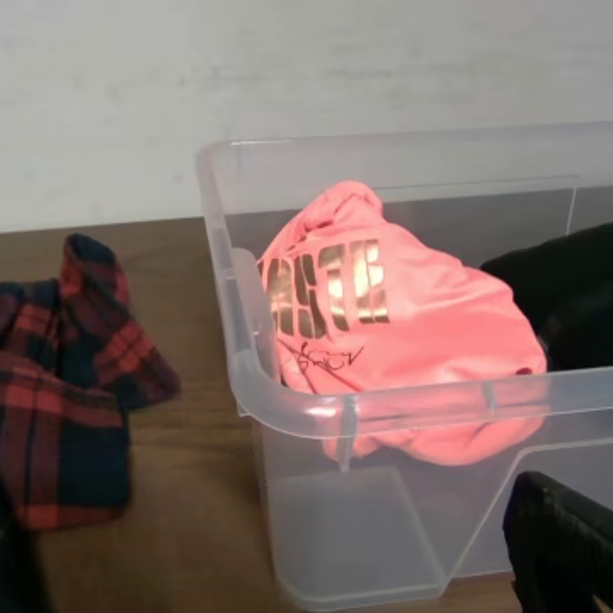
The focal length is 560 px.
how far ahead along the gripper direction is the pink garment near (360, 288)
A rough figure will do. 25 centimeters or so.
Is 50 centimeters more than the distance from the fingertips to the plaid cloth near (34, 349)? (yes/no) yes
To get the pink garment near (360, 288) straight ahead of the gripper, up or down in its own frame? Move the gripper down.
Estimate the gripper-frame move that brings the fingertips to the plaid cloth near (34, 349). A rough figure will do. The gripper should go 12 centimeters to the left, 10 centimeters down and 22 centimeters forward.
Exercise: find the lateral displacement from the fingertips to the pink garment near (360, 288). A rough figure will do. I'd say 8 centimeters to the right.
